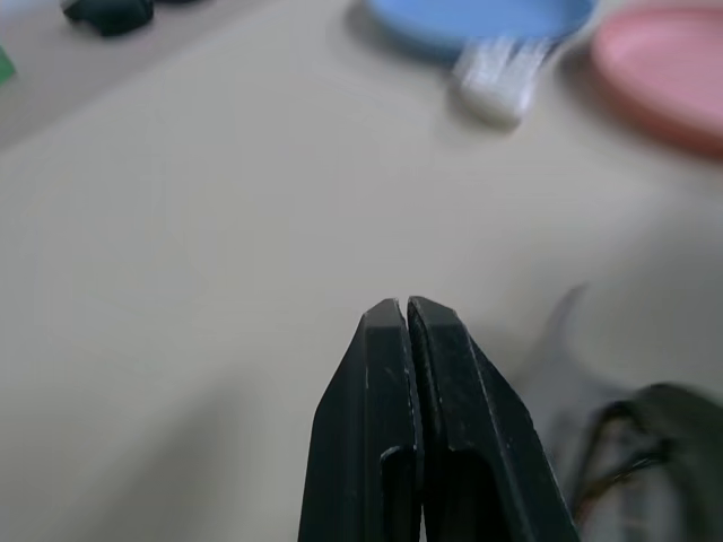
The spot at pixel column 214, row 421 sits 0.17 m from the camera.
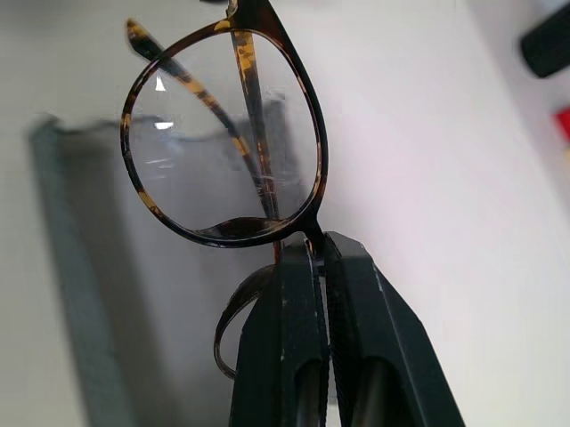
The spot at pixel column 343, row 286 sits 0.07 m from the camera.
